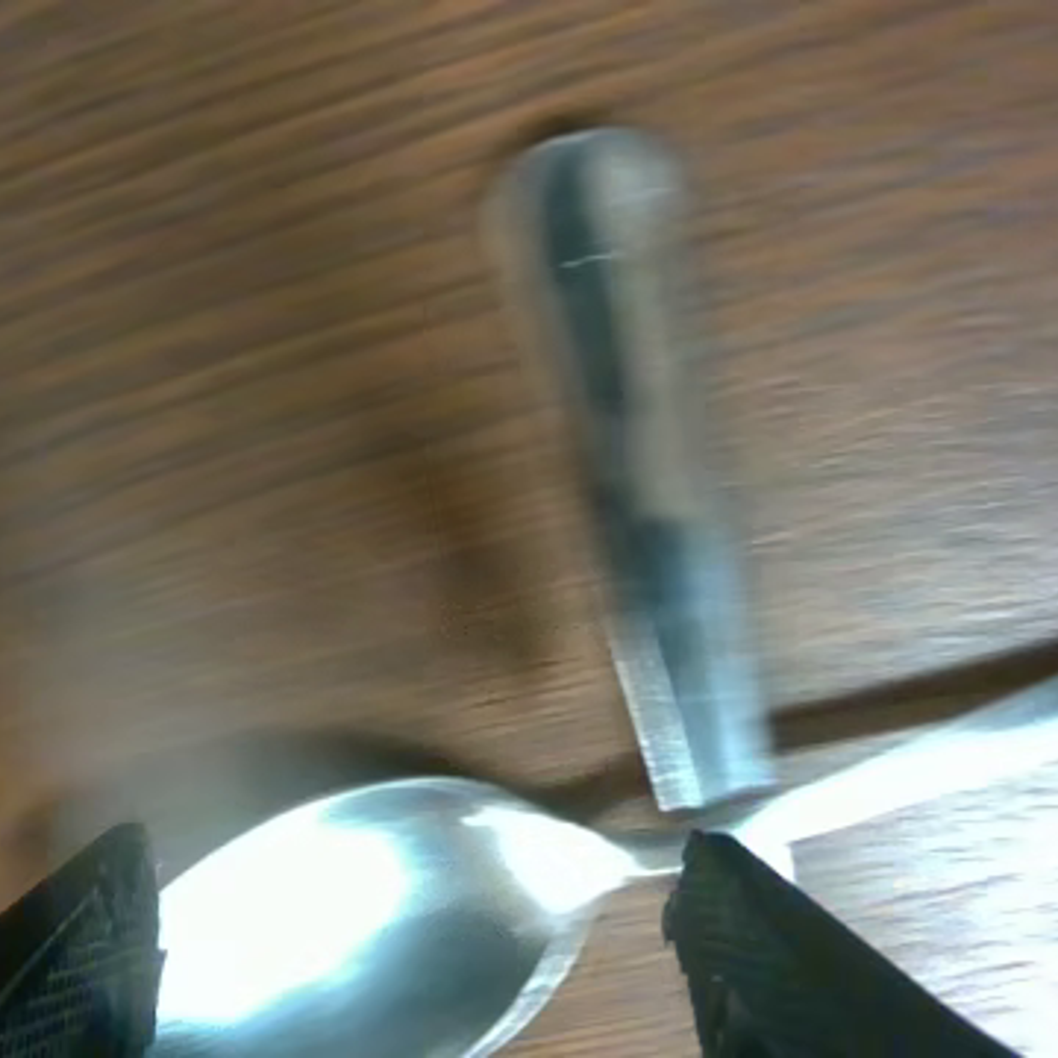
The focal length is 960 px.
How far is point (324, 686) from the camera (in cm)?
12.1
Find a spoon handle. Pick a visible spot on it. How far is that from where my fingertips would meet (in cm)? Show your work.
Where the fingertips would meet: at (412, 875), depth ≈ 9.5 cm
Spoon handle: at (589, 201), depth ≈ 10.3 cm
Ahead = object depth - fingertip depth = 10.3 - 9.5 = 0.8 cm
Right of the fingertips ≈ 1.9 cm
Down from the fingertips ≈ -7.0 cm
Straight-line distance = √(ahead² + right² + down²) = √(0.8² + 1.9² + (-7.0)²) = 7.3 cm
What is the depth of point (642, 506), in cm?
11.1
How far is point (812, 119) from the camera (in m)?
0.098
